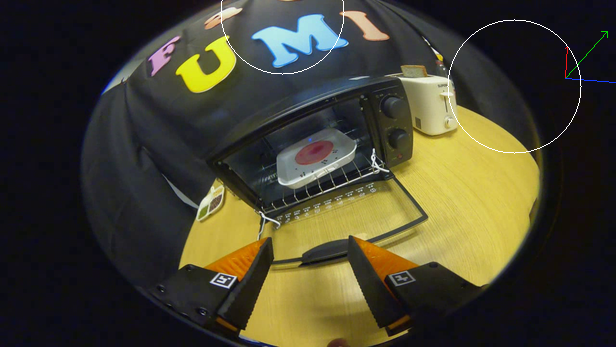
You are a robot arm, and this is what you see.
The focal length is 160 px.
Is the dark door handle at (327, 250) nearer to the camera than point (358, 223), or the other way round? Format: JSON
{"answer": "dark door handle at (327, 250)"}
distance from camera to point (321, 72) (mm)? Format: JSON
{"answer_mm": 511}
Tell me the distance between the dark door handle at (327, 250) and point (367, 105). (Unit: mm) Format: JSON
{"answer_mm": 224}
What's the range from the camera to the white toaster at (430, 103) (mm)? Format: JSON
{"answer_mm": 222}
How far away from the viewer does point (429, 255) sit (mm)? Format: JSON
{"answer_mm": 142}
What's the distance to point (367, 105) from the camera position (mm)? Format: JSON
{"answer_mm": 186}
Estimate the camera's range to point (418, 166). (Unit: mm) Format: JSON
{"answer_mm": 251}
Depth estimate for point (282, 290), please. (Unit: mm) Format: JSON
{"answer_mm": 187}
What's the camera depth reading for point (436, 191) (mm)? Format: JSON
{"answer_mm": 198}
